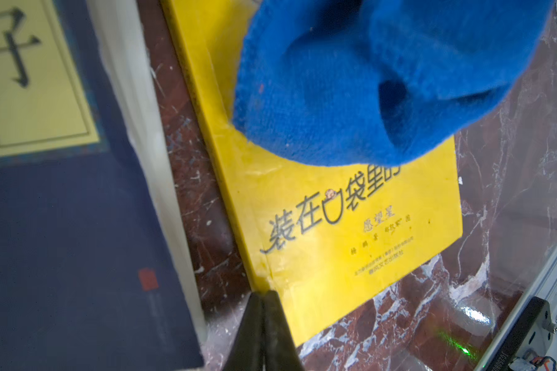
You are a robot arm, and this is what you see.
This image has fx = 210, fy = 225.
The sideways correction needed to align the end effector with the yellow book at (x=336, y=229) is 3.8 cm to the right.
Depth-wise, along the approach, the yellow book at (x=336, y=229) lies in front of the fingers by 2.4 cm.
